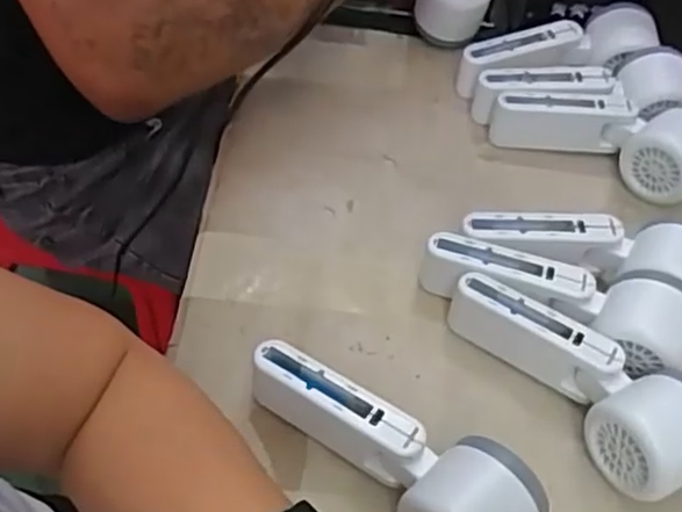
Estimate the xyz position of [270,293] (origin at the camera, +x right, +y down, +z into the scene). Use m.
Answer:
(-0.045, 0.024, 0.470)

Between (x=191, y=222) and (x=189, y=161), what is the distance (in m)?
0.061

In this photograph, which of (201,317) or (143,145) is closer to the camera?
(201,317)

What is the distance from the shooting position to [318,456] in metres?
0.409

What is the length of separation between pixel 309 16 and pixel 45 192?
33.6cm

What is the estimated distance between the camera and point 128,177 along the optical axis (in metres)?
0.701

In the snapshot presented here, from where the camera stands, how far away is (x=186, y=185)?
71.9 centimetres

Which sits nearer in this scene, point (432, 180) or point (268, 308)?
point (268, 308)

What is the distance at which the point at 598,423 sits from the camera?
406 mm

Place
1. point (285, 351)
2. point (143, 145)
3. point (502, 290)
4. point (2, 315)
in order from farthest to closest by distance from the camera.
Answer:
1. point (143, 145)
2. point (502, 290)
3. point (285, 351)
4. point (2, 315)

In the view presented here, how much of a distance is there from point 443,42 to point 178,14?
0.841ft

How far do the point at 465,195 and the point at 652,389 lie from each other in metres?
0.200

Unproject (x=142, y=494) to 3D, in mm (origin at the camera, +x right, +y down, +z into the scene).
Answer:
(-88, 105, 319)

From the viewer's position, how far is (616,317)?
43.4cm

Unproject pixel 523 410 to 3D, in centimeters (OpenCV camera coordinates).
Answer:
(10.9, 9.3, 44.0)

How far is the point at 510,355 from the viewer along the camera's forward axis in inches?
17.98

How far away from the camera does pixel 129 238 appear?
71.1cm

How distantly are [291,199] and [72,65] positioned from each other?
16.3 centimetres

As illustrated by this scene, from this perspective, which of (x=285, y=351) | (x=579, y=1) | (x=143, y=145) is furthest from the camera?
(x=143, y=145)

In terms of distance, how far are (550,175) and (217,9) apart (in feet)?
0.893

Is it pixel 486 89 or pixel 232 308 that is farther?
pixel 486 89

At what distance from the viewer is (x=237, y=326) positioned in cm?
45.8

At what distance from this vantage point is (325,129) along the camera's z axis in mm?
565
